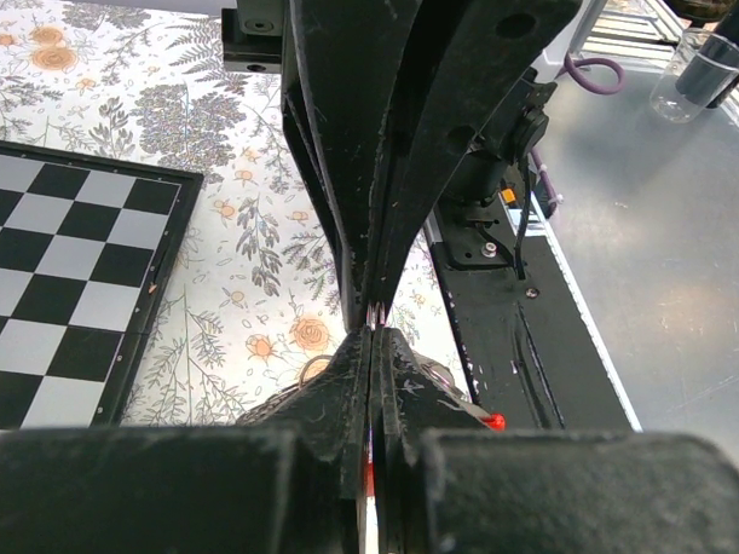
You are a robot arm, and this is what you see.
For the next grasp on the chessboard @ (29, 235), shift left or shift right? Use a full sentence.
Relative to the end effector, the chessboard falls on the left.

How far away along the pointing direction is the chessboard from the gripper fingertips? Use a full sentence.
The along-axis distance from the fingertips to the chessboard works out to 17.9 cm.

